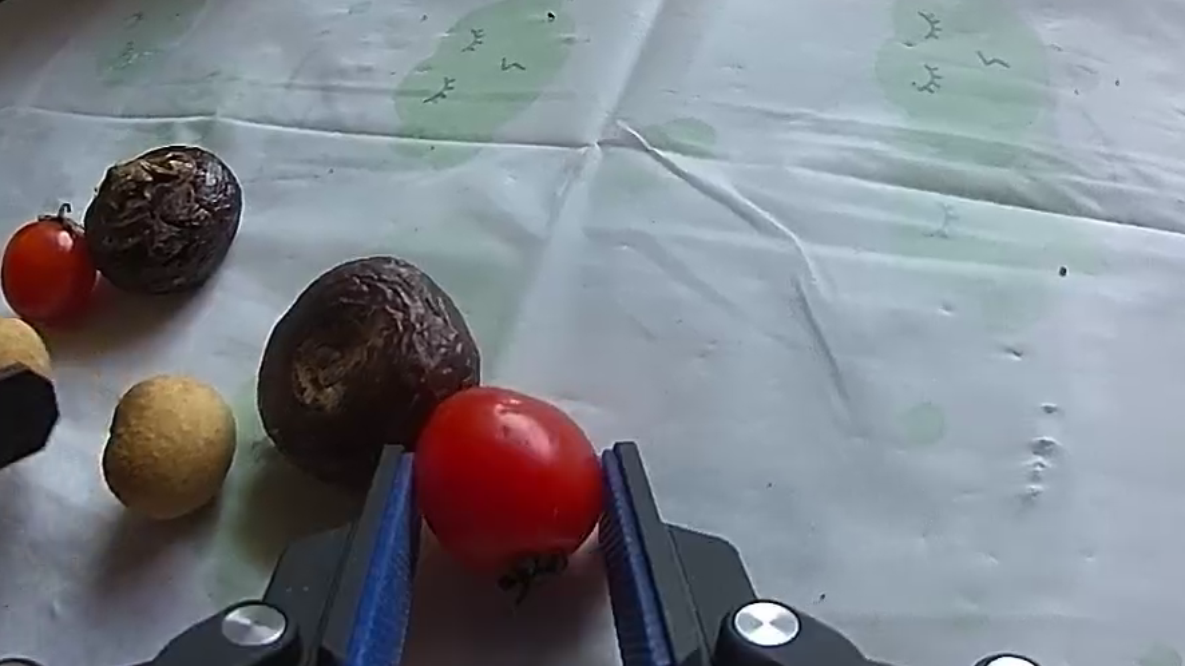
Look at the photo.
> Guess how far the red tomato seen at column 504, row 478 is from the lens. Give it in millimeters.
Looks like 108 mm.
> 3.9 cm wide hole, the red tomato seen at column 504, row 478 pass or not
yes
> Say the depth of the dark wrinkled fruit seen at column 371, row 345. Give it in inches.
5.2 in, roughly.
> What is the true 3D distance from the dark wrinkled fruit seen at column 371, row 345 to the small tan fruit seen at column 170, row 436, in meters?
About 0.042 m, straight-line.
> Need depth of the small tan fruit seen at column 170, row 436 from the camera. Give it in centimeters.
Estimated at 13.5 cm.
